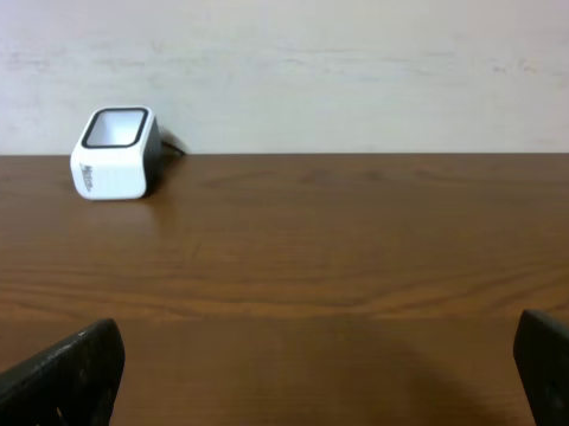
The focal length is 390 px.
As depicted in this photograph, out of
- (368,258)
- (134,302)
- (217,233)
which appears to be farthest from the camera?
(217,233)

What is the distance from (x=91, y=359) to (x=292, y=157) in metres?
0.522

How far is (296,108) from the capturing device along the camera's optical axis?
571 millimetres

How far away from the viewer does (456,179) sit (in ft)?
1.674

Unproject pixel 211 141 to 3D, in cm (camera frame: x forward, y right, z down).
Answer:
(60.9, -11.2, -11.2)

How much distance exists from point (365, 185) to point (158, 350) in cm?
32.6

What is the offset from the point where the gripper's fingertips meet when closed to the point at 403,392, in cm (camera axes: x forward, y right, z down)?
(15.9, 7.4, 8.7)

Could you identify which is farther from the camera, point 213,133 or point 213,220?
point 213,133

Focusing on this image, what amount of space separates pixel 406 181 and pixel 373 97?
5.48 inches

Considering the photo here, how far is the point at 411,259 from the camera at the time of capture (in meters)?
0.370

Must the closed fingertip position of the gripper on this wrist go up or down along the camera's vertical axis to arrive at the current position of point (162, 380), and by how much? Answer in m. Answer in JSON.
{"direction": "down", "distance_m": 0.083}

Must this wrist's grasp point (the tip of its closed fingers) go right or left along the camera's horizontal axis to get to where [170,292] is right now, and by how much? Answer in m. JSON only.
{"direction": "left", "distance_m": 0.108}

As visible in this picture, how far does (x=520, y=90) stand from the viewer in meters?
0.534

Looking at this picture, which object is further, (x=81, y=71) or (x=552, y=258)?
(x=81, y=71)

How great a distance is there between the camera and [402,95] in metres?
0.551

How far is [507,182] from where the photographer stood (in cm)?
49.4

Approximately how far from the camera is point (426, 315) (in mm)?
310

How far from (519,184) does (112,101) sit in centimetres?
59.2

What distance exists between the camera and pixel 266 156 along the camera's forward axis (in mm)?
598

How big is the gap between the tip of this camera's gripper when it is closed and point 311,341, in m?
0.211

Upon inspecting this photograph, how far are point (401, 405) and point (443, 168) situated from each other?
0.384 m

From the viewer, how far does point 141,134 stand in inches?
19.52

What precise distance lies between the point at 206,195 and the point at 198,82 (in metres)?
0.180

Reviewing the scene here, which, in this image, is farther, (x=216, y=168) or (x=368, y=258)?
(x=216, y=168)

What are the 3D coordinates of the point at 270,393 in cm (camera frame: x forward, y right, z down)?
(26.0, -0.9, 12.2)

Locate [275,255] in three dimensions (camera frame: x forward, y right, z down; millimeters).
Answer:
(389, -8, 42)

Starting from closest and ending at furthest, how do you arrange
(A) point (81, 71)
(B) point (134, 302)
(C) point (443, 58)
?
1. (B) point (134, 302)
2. (C) point (443, 58)
3. (A) point (81, 71)
